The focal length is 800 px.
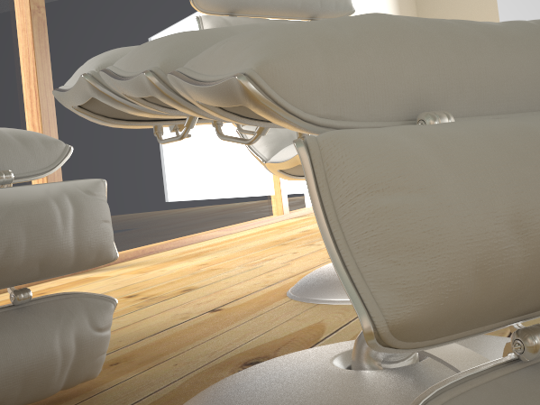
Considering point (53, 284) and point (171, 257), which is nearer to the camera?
point (53, 284)

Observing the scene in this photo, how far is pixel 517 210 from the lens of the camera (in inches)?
17.5

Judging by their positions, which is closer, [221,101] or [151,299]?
[221,101]

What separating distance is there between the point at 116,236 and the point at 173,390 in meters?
2.09

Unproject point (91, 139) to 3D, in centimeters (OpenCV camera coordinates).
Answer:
(-68, -24, 308)

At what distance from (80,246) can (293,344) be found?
40 cm

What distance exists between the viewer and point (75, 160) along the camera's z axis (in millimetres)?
2984

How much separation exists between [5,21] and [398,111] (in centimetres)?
243

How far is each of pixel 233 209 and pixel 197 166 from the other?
0.38 meters

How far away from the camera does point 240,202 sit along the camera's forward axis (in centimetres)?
411

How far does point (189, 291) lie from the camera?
2.09 metres

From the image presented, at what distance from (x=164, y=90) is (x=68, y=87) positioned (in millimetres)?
246

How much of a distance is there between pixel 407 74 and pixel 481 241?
0.18m

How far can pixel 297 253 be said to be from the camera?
2.67 meters

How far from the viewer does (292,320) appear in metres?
1.52

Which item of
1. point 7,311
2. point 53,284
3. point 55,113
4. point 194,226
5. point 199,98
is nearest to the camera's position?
point 199,98

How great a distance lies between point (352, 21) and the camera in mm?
572

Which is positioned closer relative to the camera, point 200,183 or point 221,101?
point 221,101

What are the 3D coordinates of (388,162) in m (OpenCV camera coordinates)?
(0.07, -0.02, 0.44)

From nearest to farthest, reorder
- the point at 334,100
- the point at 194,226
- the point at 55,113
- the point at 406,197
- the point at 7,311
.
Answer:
the point at 406,197
the point at 334,100
the point at 7,311
the point at 55,113
the point at 194,226

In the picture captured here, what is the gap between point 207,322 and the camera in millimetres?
1620

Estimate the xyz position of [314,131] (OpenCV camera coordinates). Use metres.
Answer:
(0.03, -0.05, 0.53)

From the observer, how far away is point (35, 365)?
3.46 ft
